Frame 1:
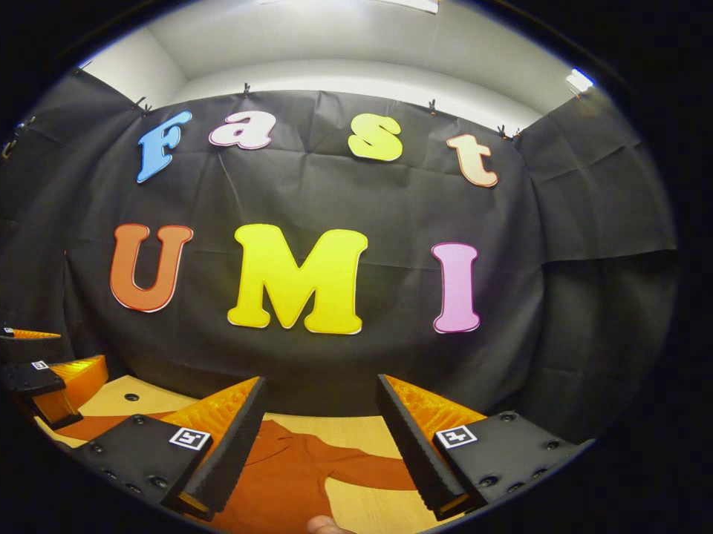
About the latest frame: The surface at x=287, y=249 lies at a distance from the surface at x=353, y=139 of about 0.530 meters.
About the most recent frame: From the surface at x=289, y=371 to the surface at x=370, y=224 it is 0.519 meters.
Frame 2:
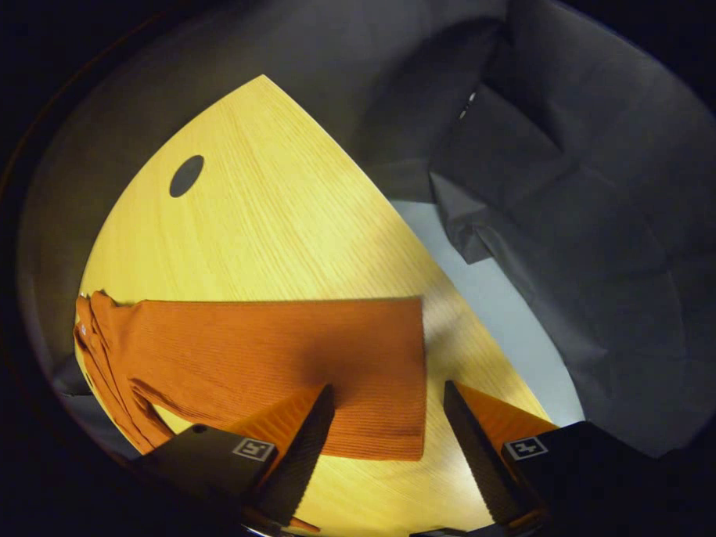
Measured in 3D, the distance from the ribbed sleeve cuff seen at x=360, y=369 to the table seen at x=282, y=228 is 0.108 meters.
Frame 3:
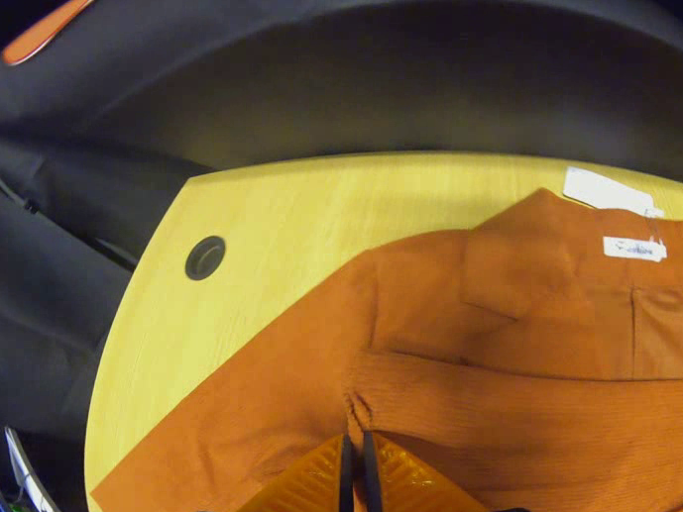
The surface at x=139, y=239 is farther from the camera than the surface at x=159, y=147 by 0.179 meters.
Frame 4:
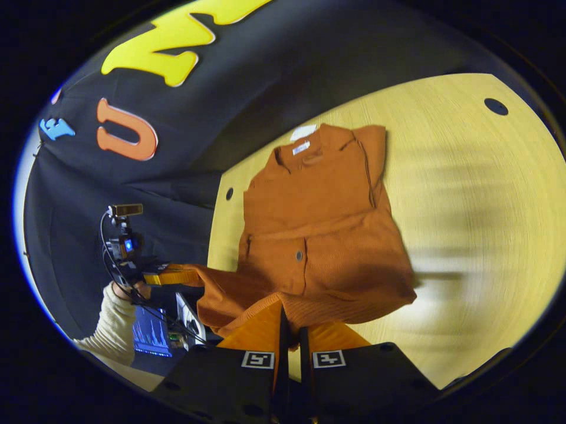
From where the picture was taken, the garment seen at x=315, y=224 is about 0.328 meters away.
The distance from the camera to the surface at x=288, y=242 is 0.379 meters.
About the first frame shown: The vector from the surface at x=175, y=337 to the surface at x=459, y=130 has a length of 1.413 meters.
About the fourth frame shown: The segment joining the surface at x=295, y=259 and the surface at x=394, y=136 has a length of 0.324 meters.
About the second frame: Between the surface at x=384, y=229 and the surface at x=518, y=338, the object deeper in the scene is the surface at x=518, y=338.
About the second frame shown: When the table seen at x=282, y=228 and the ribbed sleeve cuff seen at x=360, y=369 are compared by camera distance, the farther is the table.
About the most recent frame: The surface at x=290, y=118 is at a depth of 0.451 meters.
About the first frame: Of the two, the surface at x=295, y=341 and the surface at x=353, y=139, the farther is the surface at x=353, y=139.
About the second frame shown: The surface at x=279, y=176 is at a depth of 0.165 meters.
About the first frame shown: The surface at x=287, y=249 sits 0.614 meters from the camera.
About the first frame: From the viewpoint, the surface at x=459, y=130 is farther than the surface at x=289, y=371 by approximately 0.287 meters.
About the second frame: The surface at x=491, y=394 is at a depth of 0.109 meters.
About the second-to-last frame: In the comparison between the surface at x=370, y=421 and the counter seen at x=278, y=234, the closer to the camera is the surface at x=370, y=421.
